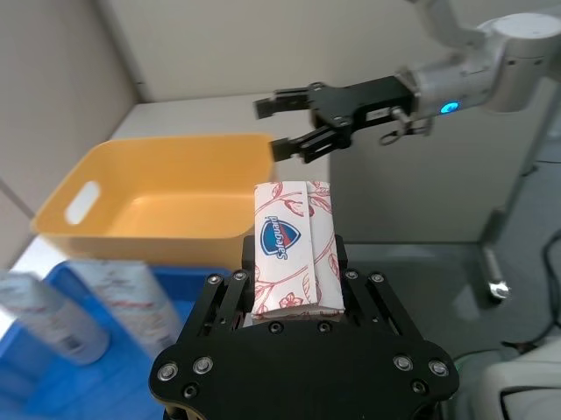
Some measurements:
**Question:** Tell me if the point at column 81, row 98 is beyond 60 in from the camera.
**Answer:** No.

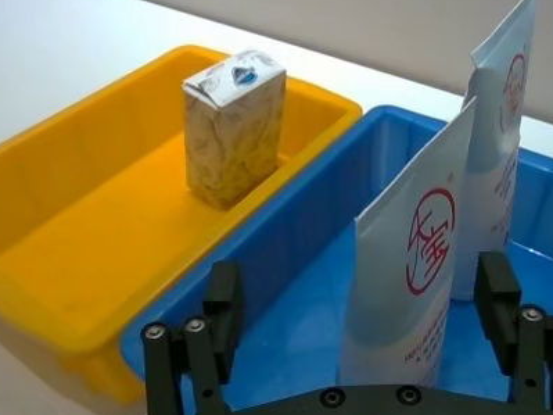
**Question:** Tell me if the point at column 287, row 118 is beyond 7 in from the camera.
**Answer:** Yes.

